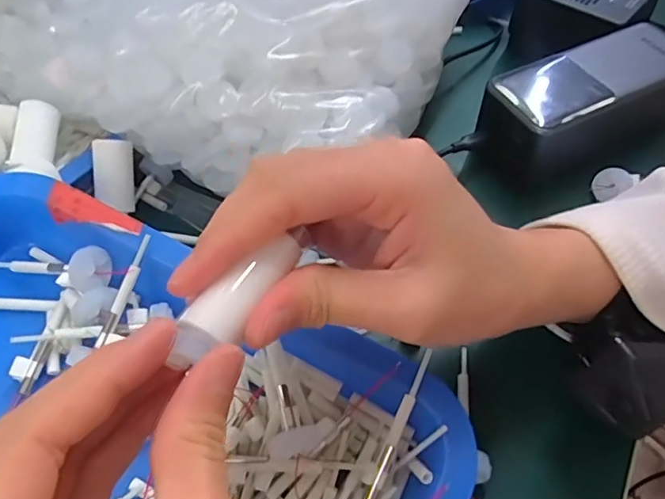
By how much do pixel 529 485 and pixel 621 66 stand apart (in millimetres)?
241

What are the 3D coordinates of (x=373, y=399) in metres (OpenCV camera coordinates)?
(0.018, 0.065, 0.236)

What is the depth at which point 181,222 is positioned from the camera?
0.310m

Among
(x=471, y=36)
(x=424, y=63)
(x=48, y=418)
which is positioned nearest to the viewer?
(x=48, y=418)

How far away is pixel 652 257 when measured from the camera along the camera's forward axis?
0.678ft

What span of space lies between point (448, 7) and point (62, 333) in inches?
10.77

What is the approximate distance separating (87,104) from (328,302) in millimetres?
207

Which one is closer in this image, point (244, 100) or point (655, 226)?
point (655, 226)

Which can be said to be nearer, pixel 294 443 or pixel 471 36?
pixel 294 443

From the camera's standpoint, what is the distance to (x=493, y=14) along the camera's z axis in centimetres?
42.8

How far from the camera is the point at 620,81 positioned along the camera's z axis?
307 mm

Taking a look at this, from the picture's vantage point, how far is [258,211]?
0.157 metres

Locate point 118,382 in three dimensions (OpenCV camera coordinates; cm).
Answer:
(-5.1, 3.2, 13.0)

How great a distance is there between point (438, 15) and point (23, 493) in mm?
308

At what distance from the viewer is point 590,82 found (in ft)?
1.006

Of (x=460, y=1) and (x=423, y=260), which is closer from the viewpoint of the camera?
(x=423, y=260)

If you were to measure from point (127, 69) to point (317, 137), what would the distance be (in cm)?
10.6

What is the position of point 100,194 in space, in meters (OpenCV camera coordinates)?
(-0.128, -0.031, 0.300)

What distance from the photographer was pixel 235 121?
0.919ft

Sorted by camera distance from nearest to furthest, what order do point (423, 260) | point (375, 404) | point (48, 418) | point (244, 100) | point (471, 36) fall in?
point (48, 418), point (423, 260), point (375, 404), point (244, 100), point (471, 36)

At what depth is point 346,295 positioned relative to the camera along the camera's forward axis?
0.169 metres

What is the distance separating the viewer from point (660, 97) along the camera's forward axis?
31.6 centimetres

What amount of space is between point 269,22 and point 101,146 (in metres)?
0.113
